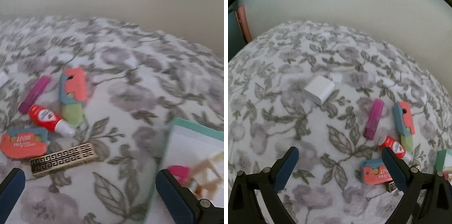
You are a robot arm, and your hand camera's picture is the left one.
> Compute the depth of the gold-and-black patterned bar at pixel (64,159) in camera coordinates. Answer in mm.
~175 mm
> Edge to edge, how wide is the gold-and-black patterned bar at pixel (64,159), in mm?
~20 mm
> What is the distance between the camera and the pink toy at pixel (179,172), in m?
~0.129 m
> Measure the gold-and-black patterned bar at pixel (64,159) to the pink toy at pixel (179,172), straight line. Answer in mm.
~125 mm
